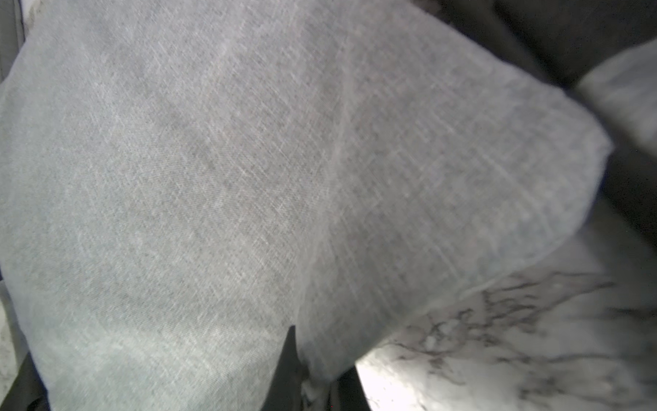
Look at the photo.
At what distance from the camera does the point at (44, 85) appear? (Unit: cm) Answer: 15.4 cm
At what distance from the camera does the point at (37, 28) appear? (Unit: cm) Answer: 16.1 cm
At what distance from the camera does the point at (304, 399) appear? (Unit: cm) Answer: 7.6 cm
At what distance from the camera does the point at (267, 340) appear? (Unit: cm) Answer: 10.8 cm
